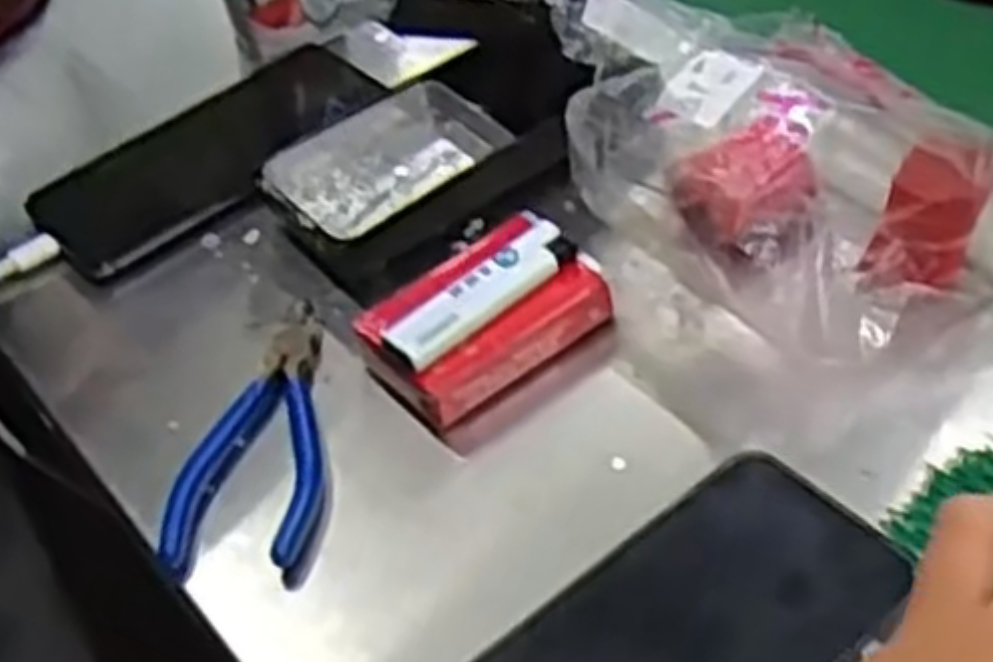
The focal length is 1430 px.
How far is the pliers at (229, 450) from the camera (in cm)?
52.4
